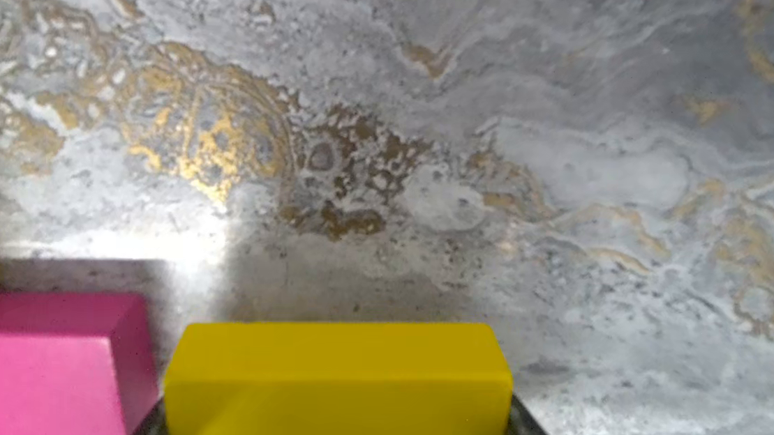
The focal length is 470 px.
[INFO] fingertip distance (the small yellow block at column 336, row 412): 0.015 m.
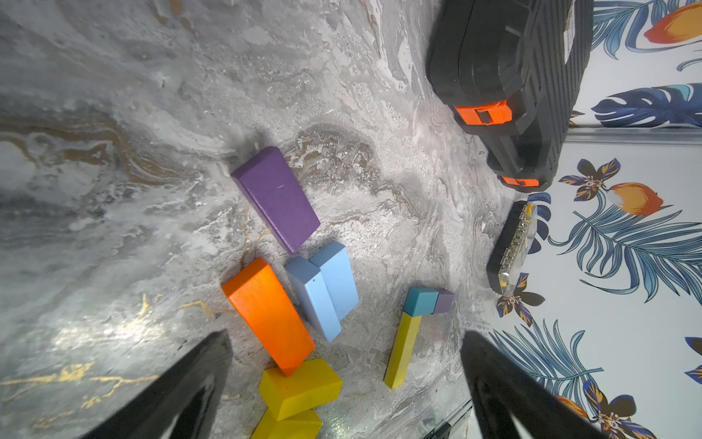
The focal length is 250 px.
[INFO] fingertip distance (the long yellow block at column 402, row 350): 0.249 m.
